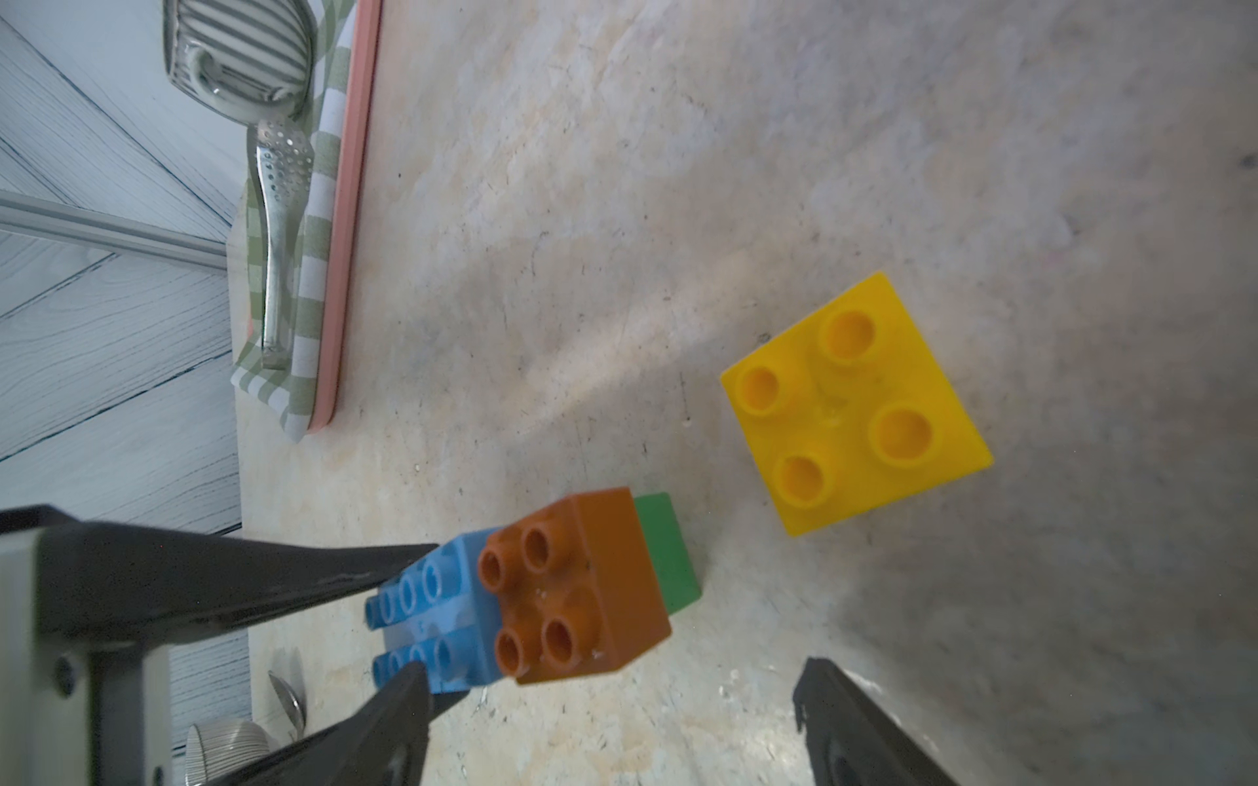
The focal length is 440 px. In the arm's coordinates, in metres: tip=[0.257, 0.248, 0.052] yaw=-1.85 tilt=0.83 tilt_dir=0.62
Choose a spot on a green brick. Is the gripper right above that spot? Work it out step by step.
Green brick: at (670, 561)
Spot straight below the gripper: (716, 611)
Offset right in the picture ≈ -0.007 m
Offset up in the picture ≈ 0.014 m
Picture right, in the arm's axes = (cos(yaw), sin(yaw)) = (cos(-1.85), sin(-1.85)) = (-0.276, -0.961)
Picture up, in the arm's axes = (-sin(yaw), cos(yaw)) = (0.961, -0.276)
Move = offset right * picture right + offset up * picture up = -0.007 * (-0.276, -0.961) + 0.014 * (0.961, -0.276) = (0.015, 0.003) m
New position = tip + move = (0.257, 0.248) + (0.015, 0.003) = (0.272, 0.251) m
Distance to move = sqrt(0.015^2 + 0.003^2) = 0.015 m
Lined up (within 0.02 m)? 0.015 < 0.02, so yes
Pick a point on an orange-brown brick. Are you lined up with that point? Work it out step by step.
Orange-brown brick: at (565, 568)
Spot straight below the gripper: (716, 611)
Offset right in the picture ≈ -0.001 m
Offset up in the picture ≈ 0.023 m
Picture right, in the arm's axes = (cos(yaw), sin(yaw)) = (cos(-1.85), sin(-1.85)) = (-0.276, -0.961)
Picture up, in the arm's axes = (-sin(yaw), cos(yaw)) = (0.961, -0.276)
Move = offset right * picture right + offset up * picture up = -0.001 * (-0.276, -0.961) + 0.023 * (0.961, -0.276) = (0.022, -0.005) m
New position = tip + move = (0.257, 0.248) + (0.022, -0.005) = (0.279, 0.243) m
Distance to move = sqrt(0.022^2 + (-0.005)^2) = 0.023 m
Lined up (within 0.02 m)? 0.023 >= 0.02, so no
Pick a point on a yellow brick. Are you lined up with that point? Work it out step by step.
Yellow brick: at (854, 421)
Spot straight below the gripper: (716, 611)
Offset right in the picture ≈ 0.044 m
Offset up in the picture ≈ 0.049 m
Picture right, in the arm's axes = (cos(yaw), sin(yaw)) = (cos(-1.85), sin(-1.85)) = (-0.276, -0.961)
Picture up, in the arm's axes = (-sin(yaw), cos(yaw)) = (0.961, -0.276)
Move = offset right * picture right + offset up * picture up = 0.044 * (-0.276, -0.961) + 0.049 * (0.961, -0.276) = (0.035, -0.056) m
New position = tip + move = (0.257, 0.248) + (0.035, -0.056) = (0.292, 0.192) m
Distance to move = sqrt(0.035^2 + (-0.056)^2) = 0.066 m
Lined up (within 0.02 m)? 0.066 >= 0.02, so no
